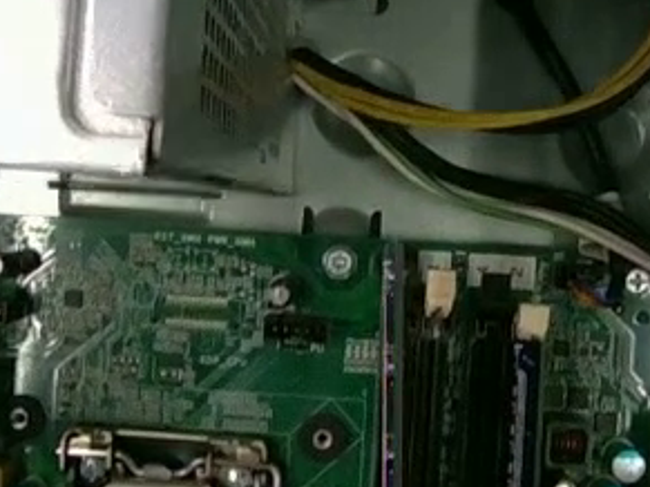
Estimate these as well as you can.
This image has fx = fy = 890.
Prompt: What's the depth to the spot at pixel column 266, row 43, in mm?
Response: The spot at pixel column 266, row 43 sits about 157 mm away.

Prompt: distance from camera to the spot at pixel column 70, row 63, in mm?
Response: Somewhere near 76 mm.

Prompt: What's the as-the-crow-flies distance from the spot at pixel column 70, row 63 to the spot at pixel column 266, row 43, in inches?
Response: It's about 3.3 in.

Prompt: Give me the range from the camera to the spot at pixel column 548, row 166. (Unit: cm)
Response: The spot at pixel column 548, row 166 sits about 22.1 cm away.

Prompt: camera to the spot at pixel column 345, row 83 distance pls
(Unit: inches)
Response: It's about 7.8 in away.

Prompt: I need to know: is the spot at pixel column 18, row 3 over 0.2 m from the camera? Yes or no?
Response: No

